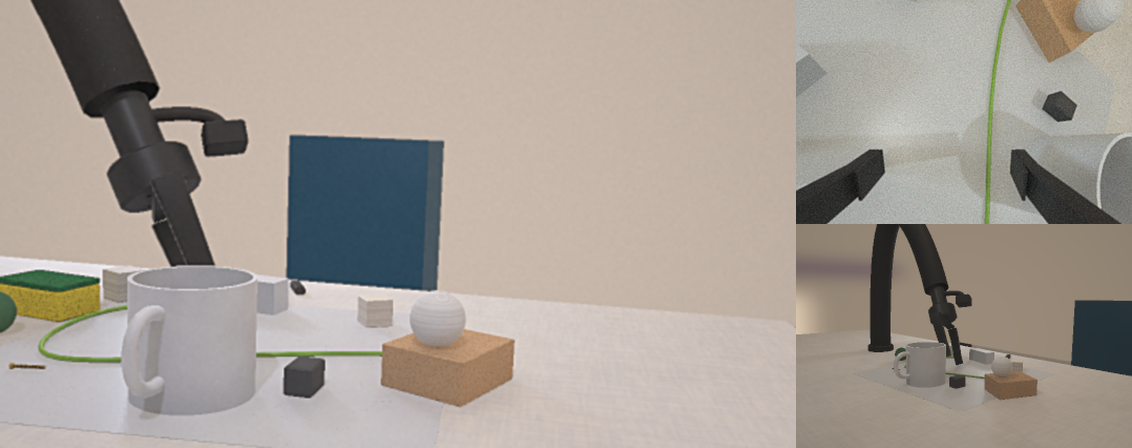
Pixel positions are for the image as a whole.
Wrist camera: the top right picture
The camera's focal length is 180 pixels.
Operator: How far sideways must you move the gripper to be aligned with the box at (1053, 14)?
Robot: To line the gripper up with the box at (1053, 14), it needs to move 113 millimetres to the right.
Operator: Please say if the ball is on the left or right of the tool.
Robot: With the gripper as reference, the ball sits to the right.
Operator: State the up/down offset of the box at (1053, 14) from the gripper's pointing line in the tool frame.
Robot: In the wrist camera image, the vertical offset of the box at (1053, 14) from the gripper's pointing line is 131 millimetres up.
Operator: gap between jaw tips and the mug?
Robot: Right now, the mug is 174 millimetres from the gripper tips.
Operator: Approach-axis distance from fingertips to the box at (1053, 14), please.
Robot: The fingertips would draw even with the box at (1053, 14) after a forward move of 90 millimetres.
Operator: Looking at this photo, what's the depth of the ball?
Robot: The depth of the ball is 182 millimetres.
